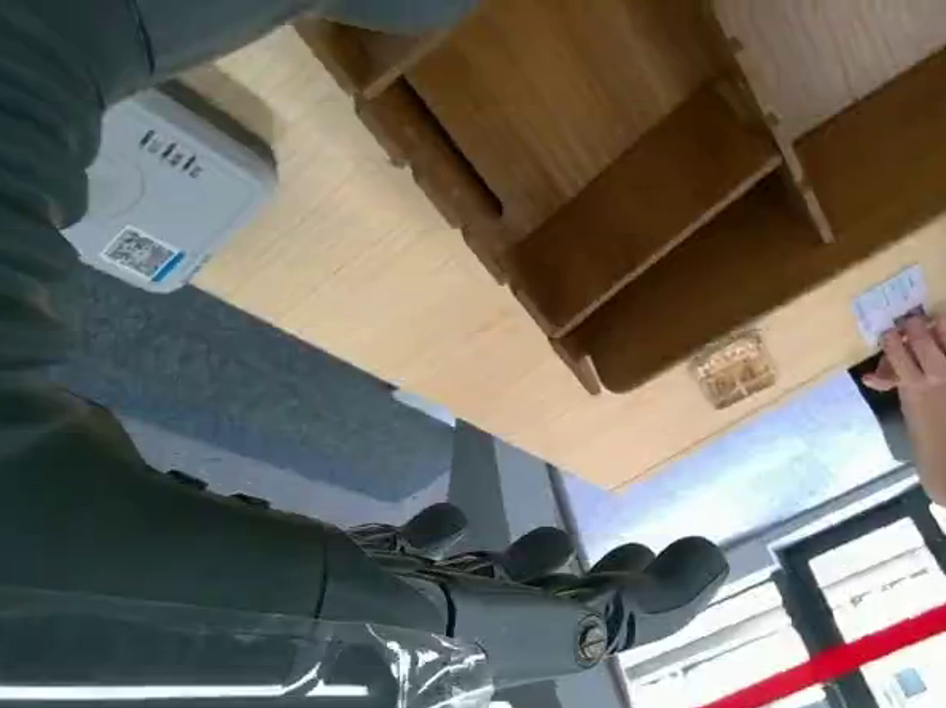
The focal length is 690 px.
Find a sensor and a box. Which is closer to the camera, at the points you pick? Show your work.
Sensor: at (733, 366), depth ≈ 54.4 cm
Box: at (663, 191), depth ≈ 24.1 cm
Compare the depths: 24.1 < 54.4
Answer: box
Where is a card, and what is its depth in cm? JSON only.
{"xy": [887, 301], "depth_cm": 54.2}
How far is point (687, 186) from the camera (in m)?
0.235
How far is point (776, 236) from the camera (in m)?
0.247
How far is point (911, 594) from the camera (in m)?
3.102
